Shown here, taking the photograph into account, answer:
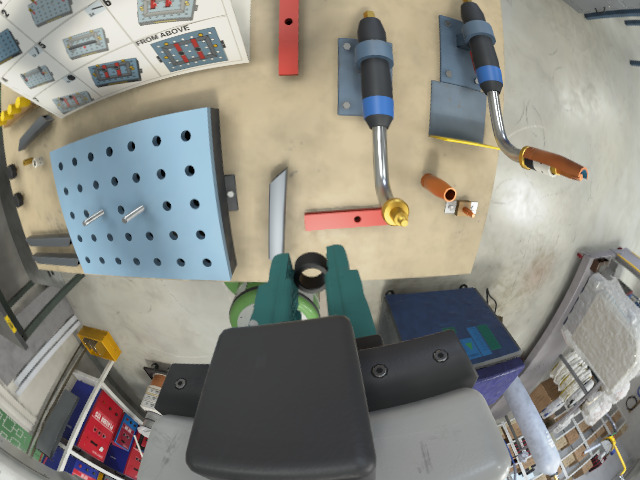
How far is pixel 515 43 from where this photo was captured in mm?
860

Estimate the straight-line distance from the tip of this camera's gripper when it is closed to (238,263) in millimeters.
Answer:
323

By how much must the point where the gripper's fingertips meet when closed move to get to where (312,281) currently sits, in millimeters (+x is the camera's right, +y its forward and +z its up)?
(0, 1, -9)

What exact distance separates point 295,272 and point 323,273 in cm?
1.6

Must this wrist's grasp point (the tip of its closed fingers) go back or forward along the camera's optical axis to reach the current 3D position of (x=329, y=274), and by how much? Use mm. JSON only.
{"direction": "back", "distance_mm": 33}

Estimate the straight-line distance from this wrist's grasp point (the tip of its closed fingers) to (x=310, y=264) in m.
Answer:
0.014

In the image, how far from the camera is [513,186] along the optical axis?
127.4 cm

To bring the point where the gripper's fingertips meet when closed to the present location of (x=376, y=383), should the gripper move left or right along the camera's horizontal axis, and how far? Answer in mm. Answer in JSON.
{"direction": "right", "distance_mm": 20}

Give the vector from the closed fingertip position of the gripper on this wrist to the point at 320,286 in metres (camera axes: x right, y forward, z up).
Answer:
(0.005, -0.006, -0.010)

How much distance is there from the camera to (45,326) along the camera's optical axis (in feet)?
4.172

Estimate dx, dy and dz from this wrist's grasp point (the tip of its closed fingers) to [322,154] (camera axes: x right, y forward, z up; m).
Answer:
(0.009, 0.209, 0.145)

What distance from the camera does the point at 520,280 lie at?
1631mm

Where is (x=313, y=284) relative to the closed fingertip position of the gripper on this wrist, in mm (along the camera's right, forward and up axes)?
(1, -2, -10)

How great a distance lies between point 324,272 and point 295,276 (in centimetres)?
1.7

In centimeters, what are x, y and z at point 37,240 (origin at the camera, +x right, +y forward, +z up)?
(-74.1, 37.2, -0.1)

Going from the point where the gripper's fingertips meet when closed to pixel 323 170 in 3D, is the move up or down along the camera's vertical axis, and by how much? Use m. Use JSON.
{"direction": "up", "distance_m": 0.123}

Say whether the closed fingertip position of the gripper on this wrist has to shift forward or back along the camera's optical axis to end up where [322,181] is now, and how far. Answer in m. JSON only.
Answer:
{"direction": "forward", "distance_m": 0.228}

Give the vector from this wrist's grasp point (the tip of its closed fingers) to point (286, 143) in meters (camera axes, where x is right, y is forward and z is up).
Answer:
(-0.044, 0.199, 0.160)

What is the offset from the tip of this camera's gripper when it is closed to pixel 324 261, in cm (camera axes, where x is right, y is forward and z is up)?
(0.8, -0.7, 0.5)

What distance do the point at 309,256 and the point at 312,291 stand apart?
21mm
